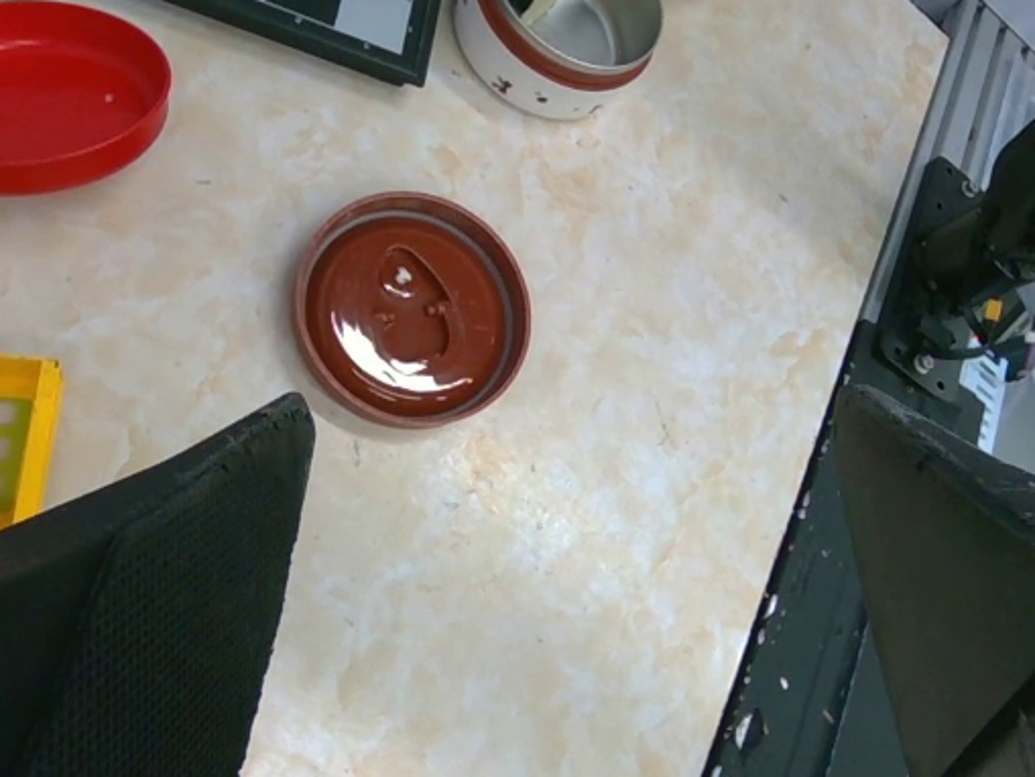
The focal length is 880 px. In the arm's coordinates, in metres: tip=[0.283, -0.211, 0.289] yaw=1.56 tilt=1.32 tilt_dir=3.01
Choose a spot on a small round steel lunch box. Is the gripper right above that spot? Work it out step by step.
Small round steel lunch box: pixel (525, 70)
Spot straight below the gripper: (308, 578)
Offset right in the image ≈ 0.076 m
Offset up in the image ≈ 0.263 m
Image right, in the arm's axes = (cos(yaw), sin(yaw)) = (cos(1.56), sin(1.56)) = (0.011, 1.000)
Image up, in the arm's axes = (-sin(yaw), cos(yaw)) = (-1.000, 0.011)
Move = offset right · image right + offset up · image up = 0.076 · (0.011, 1.000) + 0.263 · (-1.000, 0.011) = (-0.262, 0.079) m
New position = tip + move = (0.283, -0.211) + (-0.262, 0.079) = (0.021, -0.132) m
Length of the move = √((-0.262)² + 0.079²) = 0.274 m
Lined up (within 0.02 m)? 0.274 ≥ 0.02, so no
